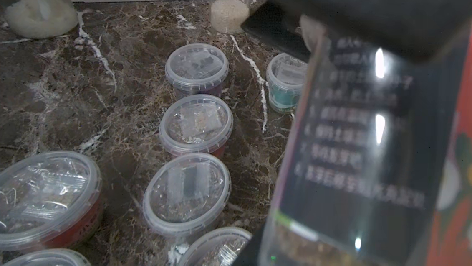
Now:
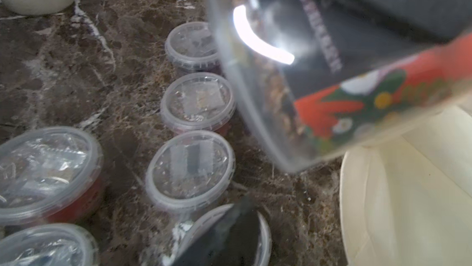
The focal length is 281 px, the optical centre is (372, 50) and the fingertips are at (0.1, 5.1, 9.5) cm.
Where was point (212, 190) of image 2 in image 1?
[208, 213]
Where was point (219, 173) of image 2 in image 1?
[215, 196]
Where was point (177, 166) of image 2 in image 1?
[174, 189]
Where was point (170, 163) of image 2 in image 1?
[167, 186]
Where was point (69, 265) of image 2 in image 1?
out of view
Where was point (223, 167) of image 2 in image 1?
[219, 189]
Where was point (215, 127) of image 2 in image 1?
[212, 149]
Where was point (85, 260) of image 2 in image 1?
out of view
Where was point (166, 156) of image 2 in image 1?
[164, 179]
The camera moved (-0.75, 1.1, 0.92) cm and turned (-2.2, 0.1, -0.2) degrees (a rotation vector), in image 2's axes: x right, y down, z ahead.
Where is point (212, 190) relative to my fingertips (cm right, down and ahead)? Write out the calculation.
In image 1: (208, 213)
Lens distortion: small
Without the rotation = (208, 213) rotated by (2.2, -0.1, 0.2) degrees = (210, 198)
Parallax in y = 198 - 190 = 8 px, too small to triangulate
Depth by eye ≈ 25.0 cm
Right of the camera ≈ -14.3 cm
Down from the camera ≈ 11.6 cm
From the fingertips = (right, down, depth) - fingertips = (-14.3, 11.6, 25.0) - (0.1, 5.1, 9.5) = (-14.4, 6.5, 15.5) cm
Between the fingers? no
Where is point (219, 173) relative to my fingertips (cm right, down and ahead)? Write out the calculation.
In image 1: (215, 196)
Lens distortion: small
Without the rotation = (215, 196) rotated by (2.2, -0.1, 0.2) degrees = (217, 182)
Parallax in y = 182 - 173 = 9 px, too small to triangulate
Depth by eye ≈ 26.4 cm
Right of the camera ≈ -14.5 cm
Down from the camera ≈ 10.8 cm
From the fingertips = (right, down, depth) - fingertips = (-14.5, 10.8, 26.4) - (0.1, 5.1, 9.5) = (-14.6, 5.7, 16.9) cm
Between the fingers? no
